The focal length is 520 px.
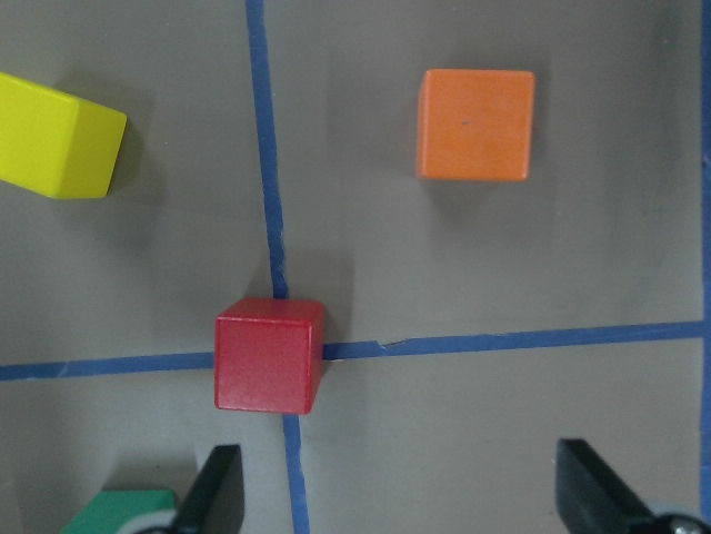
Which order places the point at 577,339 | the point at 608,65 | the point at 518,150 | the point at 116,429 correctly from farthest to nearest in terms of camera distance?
1. the point at 116,429
2. the point at 577,339
3. the point at 608,65
4. the point at 518,150

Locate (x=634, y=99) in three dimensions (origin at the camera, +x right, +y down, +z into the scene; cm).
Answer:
(15.1, -9.1, 28.0)

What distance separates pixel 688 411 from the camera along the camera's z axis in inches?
11.90

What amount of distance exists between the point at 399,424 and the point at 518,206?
14.6 centimetres

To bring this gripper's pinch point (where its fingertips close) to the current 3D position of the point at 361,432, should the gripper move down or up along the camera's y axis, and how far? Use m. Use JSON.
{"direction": "down", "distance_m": 0.043}

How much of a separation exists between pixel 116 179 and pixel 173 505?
0.201m

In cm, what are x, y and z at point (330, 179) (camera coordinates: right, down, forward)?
(-1.6, -5.0, 29.4)

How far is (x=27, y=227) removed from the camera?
307 millimetres

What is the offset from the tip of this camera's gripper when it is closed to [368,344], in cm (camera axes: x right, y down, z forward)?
(-0.6, -1.2, 14.6)

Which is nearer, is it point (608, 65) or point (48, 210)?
point (608, 65)

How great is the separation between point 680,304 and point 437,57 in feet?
0.643

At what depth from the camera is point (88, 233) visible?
305 mm

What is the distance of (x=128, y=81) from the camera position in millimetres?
291

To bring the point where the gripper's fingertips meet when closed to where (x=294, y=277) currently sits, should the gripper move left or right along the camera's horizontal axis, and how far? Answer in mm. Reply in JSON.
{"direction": "left", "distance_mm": 49}

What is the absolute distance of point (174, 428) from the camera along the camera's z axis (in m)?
0.320

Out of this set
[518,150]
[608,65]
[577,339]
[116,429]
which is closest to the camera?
[518,150]

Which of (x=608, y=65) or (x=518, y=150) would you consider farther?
(x=608, y=65)

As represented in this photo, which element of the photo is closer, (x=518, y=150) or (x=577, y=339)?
(x=518, y=150)

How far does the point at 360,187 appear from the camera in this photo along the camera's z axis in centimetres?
29.4

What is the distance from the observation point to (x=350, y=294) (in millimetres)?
303

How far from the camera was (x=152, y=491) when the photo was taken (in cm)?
32.5

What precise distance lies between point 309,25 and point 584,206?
183 millimetres

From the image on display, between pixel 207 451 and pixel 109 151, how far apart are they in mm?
186

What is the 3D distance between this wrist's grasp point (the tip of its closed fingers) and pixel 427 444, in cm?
16.4

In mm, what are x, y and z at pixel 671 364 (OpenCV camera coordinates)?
(182, 56, 299)

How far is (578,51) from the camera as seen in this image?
0.913 ft

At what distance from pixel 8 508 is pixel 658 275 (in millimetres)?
429
